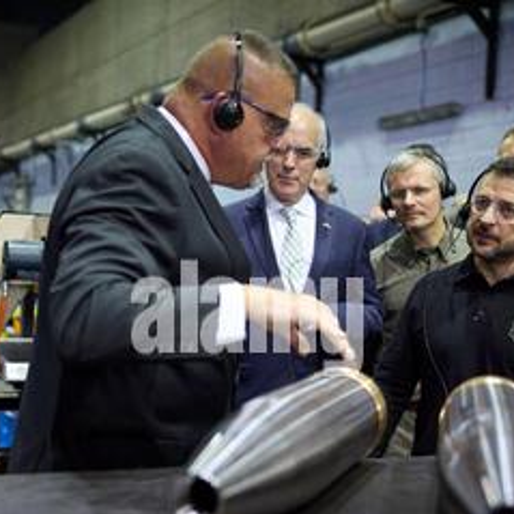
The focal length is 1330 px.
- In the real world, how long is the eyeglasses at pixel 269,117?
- 16 centimeters
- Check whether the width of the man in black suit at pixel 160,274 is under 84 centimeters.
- Yep
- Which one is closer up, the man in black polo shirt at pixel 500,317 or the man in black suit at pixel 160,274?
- The man in black suit
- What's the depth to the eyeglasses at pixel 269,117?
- 241 centimeters
